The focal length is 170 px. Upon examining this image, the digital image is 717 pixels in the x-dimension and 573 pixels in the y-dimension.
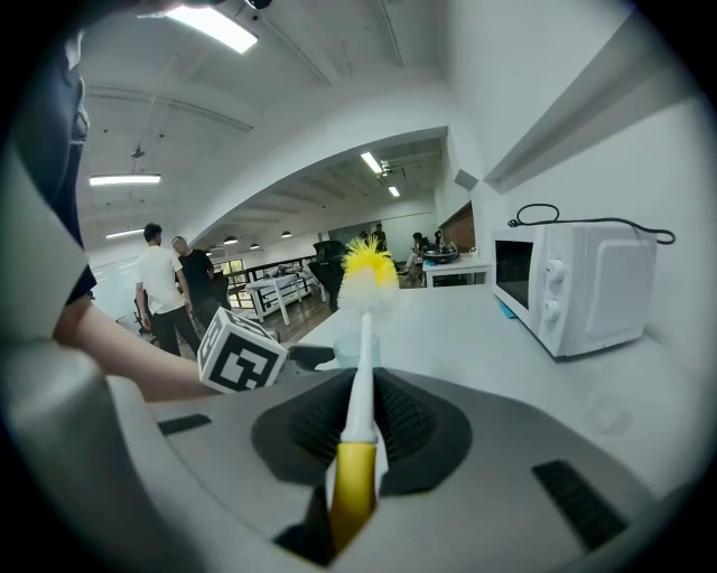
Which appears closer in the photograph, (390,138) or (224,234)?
(390,138)

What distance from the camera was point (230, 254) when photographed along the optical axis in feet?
16.25

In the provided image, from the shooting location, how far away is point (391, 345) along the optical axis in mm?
414

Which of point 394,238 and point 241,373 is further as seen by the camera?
point 394,238

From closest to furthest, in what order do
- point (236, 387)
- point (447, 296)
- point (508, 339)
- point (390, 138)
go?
point (236, 387) → point (508, 339) → point (447, 296) → point (390, 138)

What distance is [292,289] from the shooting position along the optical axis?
393.1 cm

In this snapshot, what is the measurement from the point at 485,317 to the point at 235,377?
0.58 meters

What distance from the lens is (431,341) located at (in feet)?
1.29

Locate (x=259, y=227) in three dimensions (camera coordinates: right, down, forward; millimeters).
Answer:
(-3411, -1877, 4843)

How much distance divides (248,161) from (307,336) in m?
3.24

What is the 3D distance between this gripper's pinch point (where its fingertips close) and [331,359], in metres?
0.20

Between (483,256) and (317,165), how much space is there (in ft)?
7.18

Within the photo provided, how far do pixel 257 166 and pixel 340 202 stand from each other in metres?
3.20

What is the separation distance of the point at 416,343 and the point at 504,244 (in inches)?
16.28

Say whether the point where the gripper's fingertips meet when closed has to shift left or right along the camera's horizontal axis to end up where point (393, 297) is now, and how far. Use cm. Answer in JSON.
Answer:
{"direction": "right", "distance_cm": 3.4}

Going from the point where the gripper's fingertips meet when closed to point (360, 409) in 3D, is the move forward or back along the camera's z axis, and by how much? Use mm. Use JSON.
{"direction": "back", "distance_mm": 33}

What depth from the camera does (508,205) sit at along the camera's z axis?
108.1 centimetres

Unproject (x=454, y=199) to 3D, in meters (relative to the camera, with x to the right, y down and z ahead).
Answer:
(1.661, -1.576, 2.705)

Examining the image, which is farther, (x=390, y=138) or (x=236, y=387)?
(x=390, y=138)

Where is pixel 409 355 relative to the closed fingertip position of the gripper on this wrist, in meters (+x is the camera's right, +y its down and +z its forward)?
(0.110, 0.107, 0.254)

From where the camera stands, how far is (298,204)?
4.44 metres

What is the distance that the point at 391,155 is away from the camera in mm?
3276

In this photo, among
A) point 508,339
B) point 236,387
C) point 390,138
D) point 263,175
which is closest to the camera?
point 236,387

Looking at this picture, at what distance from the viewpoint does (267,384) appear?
133 millimetres

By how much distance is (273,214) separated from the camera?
14.613ft

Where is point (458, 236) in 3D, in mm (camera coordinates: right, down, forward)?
(2004, -1028, 3235)

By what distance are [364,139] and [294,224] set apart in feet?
12.95
